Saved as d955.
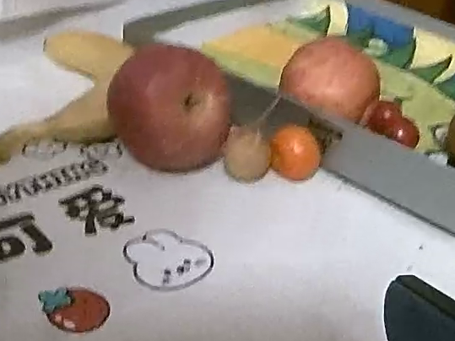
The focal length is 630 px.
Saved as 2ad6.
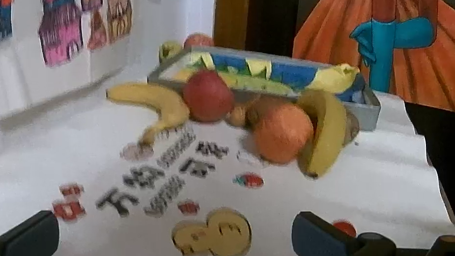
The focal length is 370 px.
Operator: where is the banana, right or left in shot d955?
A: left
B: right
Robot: A
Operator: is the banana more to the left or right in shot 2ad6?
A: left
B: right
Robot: A
